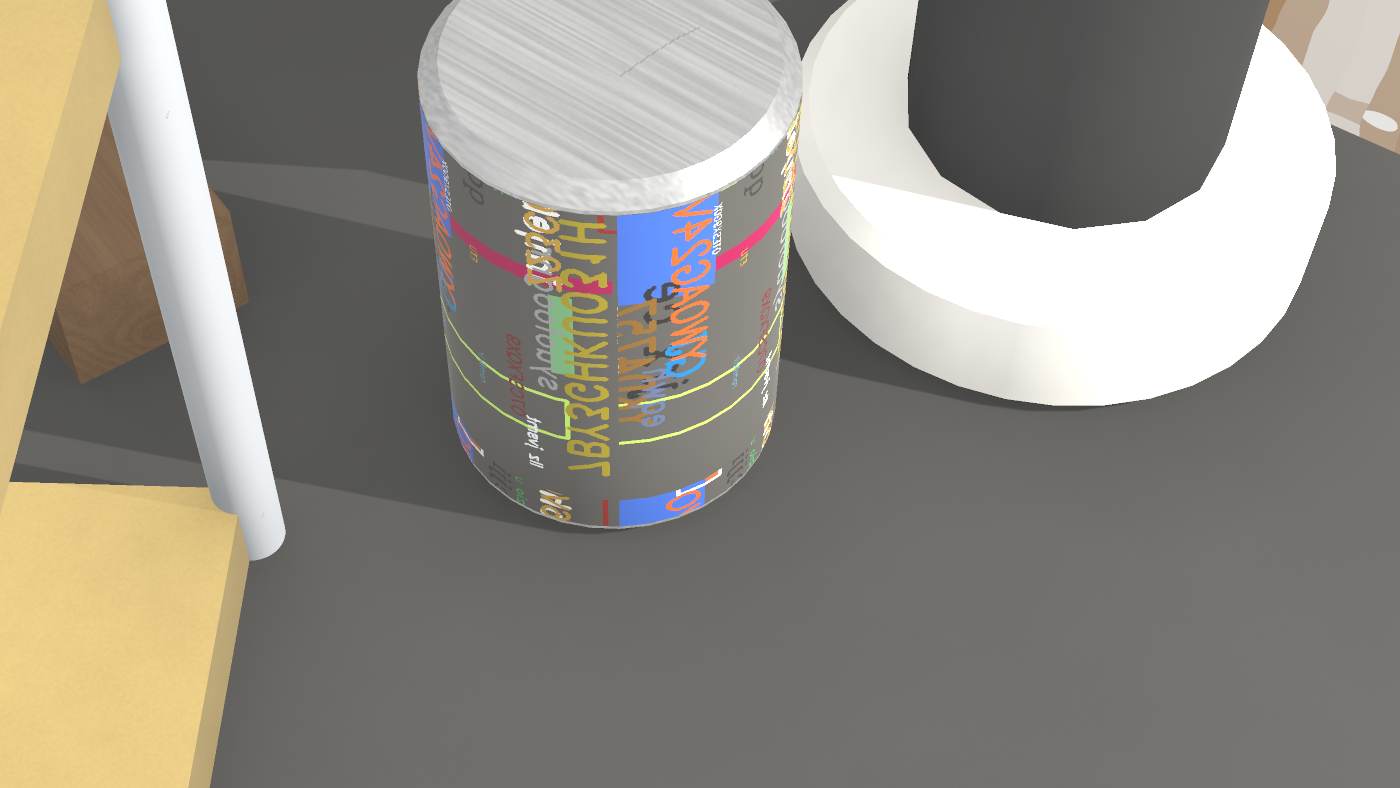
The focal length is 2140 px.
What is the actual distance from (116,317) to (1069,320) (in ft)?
0.705

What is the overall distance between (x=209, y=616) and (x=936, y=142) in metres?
0.193

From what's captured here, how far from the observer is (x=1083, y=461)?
1.604 ft

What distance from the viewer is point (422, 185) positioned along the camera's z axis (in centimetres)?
53.7

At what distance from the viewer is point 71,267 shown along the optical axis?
0.475 m

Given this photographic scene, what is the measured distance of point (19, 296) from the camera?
30.0cm

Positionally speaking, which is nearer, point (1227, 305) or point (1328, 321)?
point (1227, 305)

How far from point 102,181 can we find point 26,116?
0.179 metres

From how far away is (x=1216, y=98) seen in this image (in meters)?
0.468

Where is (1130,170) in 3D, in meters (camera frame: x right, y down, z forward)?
(0.095, -0.049, 0.473)

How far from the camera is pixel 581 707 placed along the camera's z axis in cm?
44.6

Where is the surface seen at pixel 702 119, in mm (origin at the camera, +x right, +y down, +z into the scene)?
(0, -51, 398)

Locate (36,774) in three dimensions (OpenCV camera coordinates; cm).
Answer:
(-12.8, 7.4, 41.5)

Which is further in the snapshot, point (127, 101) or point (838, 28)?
point (838, 28)

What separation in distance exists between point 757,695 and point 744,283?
3.52 inches

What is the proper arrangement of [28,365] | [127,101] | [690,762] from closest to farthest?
[28,365] < [127,101] < [690,762]

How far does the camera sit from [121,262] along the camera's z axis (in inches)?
18.76

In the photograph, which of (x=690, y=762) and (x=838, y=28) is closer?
(x=690, y=762)

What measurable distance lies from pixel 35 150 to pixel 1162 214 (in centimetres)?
26.9

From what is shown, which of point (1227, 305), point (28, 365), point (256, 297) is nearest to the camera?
point (28, 365)

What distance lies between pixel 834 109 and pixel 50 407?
195mm

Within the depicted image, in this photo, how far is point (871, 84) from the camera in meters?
0.513

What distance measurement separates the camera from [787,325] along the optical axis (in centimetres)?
51.2
